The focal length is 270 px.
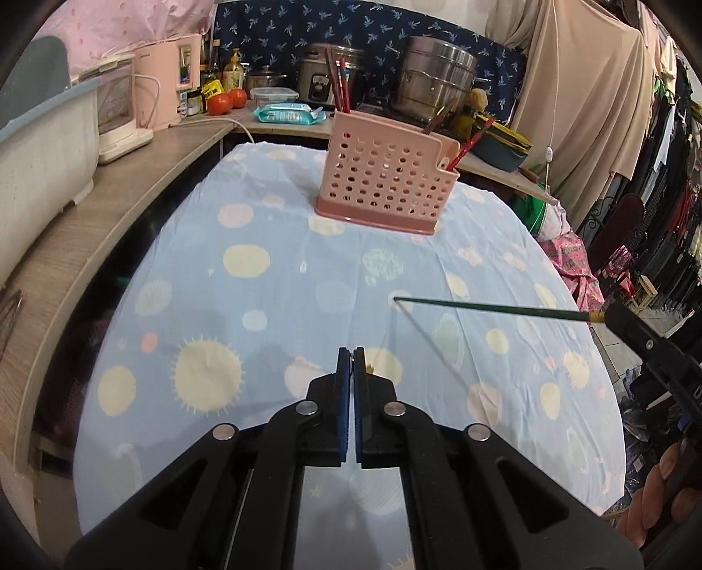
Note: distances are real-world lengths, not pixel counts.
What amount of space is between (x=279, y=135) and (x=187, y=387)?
0.642m

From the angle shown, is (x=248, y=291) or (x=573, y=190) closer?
(x=248, y=291)

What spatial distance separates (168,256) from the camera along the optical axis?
0.850 feet

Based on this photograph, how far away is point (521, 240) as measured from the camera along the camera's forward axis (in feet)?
1.570

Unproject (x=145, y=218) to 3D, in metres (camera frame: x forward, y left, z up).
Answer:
(0.294, 0.294, 0.095)

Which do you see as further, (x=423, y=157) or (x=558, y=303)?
(x=558, y=303)

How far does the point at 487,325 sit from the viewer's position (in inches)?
11.53

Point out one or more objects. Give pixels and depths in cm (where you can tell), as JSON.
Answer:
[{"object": "pink perforated utensil holder", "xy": [386, 179], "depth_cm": 33.1}, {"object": "blue dotted tablecloth", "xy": [272, 306], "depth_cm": 25.0}, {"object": "white dish rack", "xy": [40, 144]}, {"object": "wooden counter", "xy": [132, 175], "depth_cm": 29.6}]

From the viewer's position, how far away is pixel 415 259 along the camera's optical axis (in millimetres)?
342

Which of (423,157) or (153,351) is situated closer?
(153,351)

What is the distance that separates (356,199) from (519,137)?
2.654ft

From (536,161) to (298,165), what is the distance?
4.110ft

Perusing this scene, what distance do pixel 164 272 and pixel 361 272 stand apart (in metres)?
0.226

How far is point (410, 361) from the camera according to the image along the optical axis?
0.242 metres

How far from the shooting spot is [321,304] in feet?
0.871

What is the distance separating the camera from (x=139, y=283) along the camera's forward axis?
227 millimetres

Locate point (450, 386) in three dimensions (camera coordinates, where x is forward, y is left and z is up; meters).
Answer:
(0.231, -0.094, -0.097)

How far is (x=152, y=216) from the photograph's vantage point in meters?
0.305
